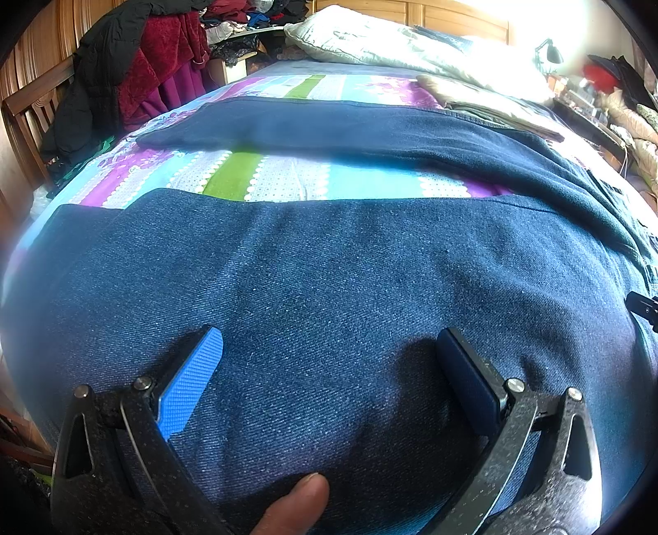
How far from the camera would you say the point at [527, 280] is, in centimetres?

About 11.7 cm.

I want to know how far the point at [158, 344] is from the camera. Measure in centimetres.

The point at [158, 344] sits about 10.4 cm away.

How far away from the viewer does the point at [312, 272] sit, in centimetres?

Estimated at 13.2 cm.

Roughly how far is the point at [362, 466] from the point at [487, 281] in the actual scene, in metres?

Just about 0.111 m.

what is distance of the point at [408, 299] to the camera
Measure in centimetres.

12.1 cm or so.

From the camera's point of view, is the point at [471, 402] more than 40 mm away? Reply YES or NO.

YES

